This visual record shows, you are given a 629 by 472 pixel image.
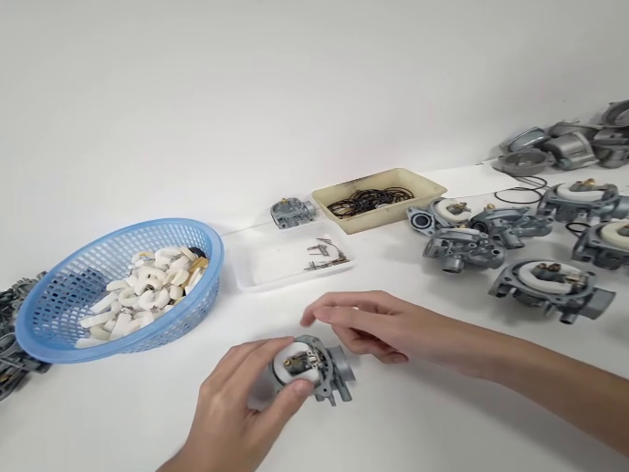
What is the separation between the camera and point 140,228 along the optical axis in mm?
435

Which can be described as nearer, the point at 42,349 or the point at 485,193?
the point at 42,349

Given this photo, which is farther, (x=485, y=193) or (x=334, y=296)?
(x=485, y=193)

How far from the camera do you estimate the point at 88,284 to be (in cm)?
40.4

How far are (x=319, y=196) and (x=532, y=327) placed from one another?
1.119 ft

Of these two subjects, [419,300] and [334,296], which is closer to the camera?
[334,296]

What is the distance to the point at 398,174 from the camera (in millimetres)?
558

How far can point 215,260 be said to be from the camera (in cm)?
33.8

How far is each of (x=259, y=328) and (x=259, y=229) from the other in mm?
243

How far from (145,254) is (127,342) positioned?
0.805 feet

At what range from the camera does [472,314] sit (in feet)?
1.177

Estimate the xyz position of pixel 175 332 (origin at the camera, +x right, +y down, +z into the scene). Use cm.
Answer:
(-16.6, 15.3, 32.1)

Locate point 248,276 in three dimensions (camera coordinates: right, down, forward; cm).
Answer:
(-10.4, 8.3, 43.2)

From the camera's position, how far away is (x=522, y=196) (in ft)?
1.713

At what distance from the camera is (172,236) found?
44.0 cm

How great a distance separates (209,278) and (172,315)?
0.065 metres

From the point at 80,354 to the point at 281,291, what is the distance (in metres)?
0.244

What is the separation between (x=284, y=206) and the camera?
1.584 ft

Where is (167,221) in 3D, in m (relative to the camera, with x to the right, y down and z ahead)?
(-0.241, -0.030, 0.426)

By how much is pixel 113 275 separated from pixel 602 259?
651mm

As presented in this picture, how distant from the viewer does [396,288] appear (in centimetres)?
39.3
